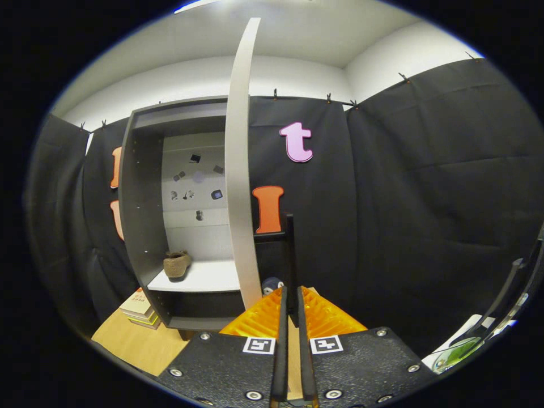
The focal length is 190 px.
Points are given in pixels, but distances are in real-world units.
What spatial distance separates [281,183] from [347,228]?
1.510ft

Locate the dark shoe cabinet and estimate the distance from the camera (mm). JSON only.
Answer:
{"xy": [141, 198], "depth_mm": 496}

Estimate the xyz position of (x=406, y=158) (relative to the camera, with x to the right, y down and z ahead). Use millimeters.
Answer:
(649, -269, 715)

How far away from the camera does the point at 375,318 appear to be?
0.806m

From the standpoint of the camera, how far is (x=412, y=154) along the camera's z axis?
2.200 ft

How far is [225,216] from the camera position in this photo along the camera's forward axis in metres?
0.729

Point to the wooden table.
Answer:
[137, 343]

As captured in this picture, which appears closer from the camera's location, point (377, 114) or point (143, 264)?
point (143, 264)

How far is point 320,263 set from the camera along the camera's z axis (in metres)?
0.946

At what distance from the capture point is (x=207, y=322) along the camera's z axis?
0.474 metres

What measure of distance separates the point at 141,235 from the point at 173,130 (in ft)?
1.473

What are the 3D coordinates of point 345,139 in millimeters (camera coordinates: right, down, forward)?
(413, -437, 954)

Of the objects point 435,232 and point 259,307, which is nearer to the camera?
point 259,307

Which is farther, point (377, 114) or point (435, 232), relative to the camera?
point (377, 114)

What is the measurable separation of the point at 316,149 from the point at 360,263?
81.4 centimetres

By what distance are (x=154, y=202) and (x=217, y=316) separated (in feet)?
1.707

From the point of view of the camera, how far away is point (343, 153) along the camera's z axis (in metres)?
0.957

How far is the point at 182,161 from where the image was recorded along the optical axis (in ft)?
2.291

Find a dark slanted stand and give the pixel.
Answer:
[517, 289]

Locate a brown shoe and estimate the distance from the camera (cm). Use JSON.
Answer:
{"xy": [177, 264], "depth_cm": 48.2}

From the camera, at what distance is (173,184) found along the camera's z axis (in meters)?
0.690
